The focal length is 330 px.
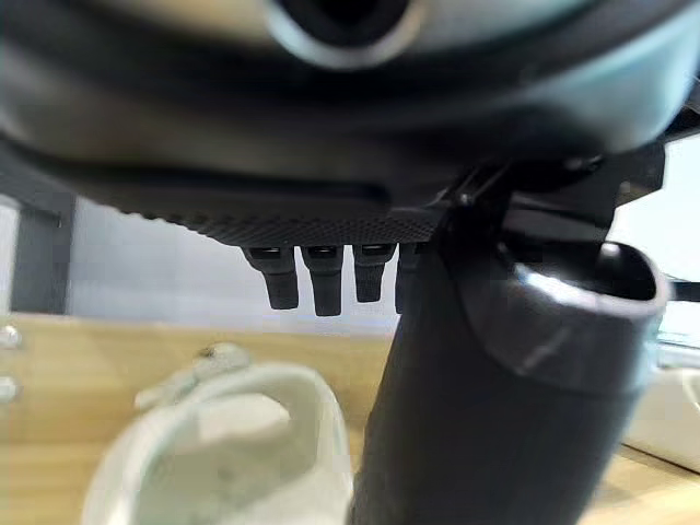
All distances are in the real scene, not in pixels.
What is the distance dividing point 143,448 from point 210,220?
0.506 ft

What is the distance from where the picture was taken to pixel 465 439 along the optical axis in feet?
0.234

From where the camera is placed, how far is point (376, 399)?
9.1 cm

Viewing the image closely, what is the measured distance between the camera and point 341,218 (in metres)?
0.072

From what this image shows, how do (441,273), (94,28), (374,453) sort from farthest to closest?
(374,453) → (441,273) → (94,28)

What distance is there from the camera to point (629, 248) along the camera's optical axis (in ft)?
0.227

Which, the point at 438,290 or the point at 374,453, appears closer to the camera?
the point at 438,290

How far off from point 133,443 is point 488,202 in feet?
0.651

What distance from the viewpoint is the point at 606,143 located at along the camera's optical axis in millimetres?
57

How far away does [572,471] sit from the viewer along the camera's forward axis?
6.9 centimetres

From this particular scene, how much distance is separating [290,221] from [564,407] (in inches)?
2.65

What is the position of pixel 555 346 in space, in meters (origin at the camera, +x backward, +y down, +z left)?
(-0.061, 0.013, -0.035)

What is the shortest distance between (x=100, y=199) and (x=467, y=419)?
8.4cm

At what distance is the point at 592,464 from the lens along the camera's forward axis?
0.069 metres

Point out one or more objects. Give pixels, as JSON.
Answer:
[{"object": "slipper", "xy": [235, 439]}]

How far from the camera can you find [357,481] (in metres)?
0.097

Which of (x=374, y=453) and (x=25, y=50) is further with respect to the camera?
(x=374, y=453)

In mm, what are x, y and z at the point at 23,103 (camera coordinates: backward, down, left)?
(-47, -25, 50)
